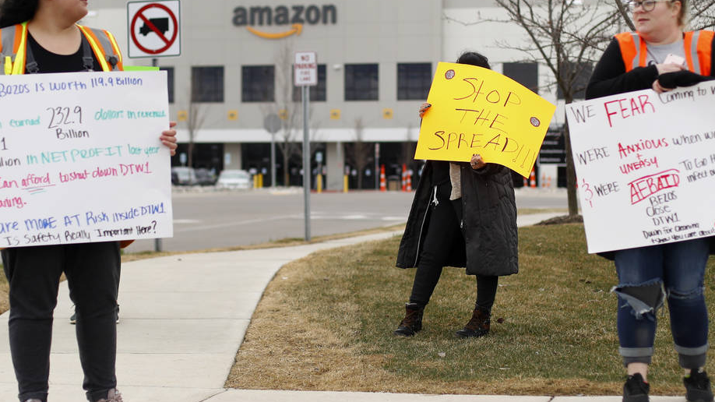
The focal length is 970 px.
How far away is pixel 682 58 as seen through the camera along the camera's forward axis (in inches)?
166

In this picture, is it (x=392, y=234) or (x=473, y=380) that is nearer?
(x=473, y=380)

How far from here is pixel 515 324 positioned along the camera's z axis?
6.77m

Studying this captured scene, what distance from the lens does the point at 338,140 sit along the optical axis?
2261 inches

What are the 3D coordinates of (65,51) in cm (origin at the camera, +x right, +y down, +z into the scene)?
(-132, -67, 438)

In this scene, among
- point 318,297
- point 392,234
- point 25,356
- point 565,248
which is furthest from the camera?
point 392,234

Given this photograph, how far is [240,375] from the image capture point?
5.52 meters

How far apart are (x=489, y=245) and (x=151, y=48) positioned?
595cm

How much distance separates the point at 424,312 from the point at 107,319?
11.3 ft

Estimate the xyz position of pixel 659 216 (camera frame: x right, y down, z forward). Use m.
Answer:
(1.29, 0.07, 4.18)

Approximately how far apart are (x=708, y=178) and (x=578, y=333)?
240 centimetres

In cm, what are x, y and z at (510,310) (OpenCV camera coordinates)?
(114, 82, 729)

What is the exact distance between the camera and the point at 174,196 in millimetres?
36666

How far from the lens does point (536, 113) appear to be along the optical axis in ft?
19.8

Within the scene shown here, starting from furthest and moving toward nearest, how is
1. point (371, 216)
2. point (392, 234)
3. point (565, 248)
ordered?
point (371, 216)
point (392, 234)
point (565, 248)

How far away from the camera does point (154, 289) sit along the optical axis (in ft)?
28.2

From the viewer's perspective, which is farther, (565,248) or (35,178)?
(565,248)

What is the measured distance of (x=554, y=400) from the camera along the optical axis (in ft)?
14.9

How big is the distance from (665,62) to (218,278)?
18.9 ft

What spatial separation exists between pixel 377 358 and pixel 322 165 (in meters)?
54.3

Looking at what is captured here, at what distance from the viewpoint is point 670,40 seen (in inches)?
168

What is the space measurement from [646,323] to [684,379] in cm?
36

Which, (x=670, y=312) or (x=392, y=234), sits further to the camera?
(x=392, y=234)
